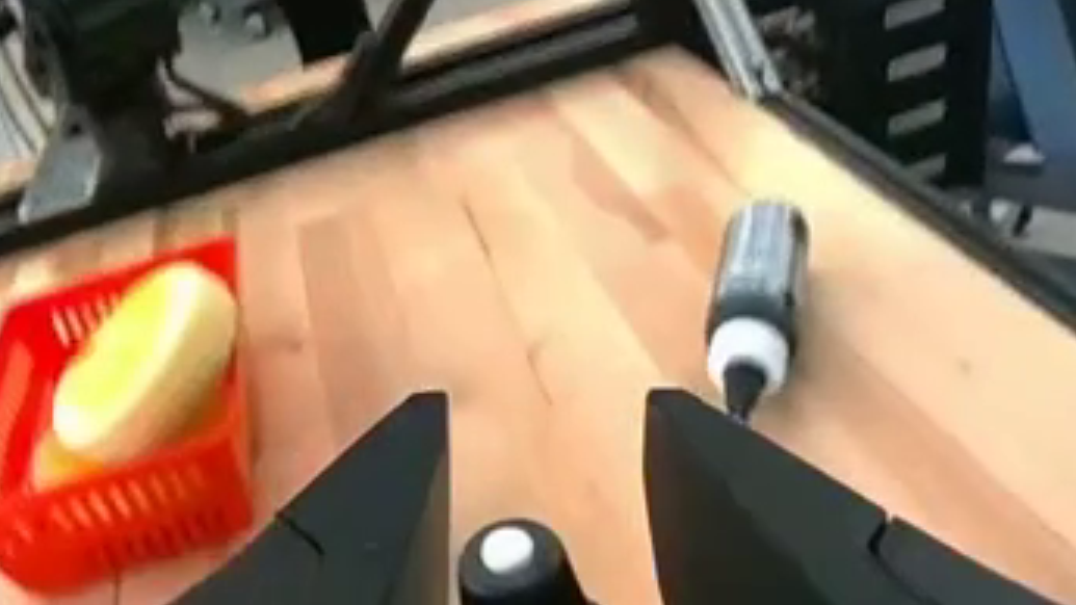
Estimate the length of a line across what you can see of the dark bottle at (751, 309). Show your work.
True span ≈ 3.1 cm
Endpoints: (713, 304), (796, 315)
Span in the image = √((796 - 713)² + (315 - 304)²) = 84 px
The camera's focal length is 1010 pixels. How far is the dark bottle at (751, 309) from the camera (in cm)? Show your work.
Depth = focal length · true span / span in the image = 1010 · 3.1 / 84 = 37.3 cm
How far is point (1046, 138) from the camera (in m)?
1.049
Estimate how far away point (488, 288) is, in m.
0.489
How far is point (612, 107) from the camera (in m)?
0.622
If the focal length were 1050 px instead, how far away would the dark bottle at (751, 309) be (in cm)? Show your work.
Depth = focal length · true span / span in the image = 1050 · 3.1 / 84 = 38.8 cm
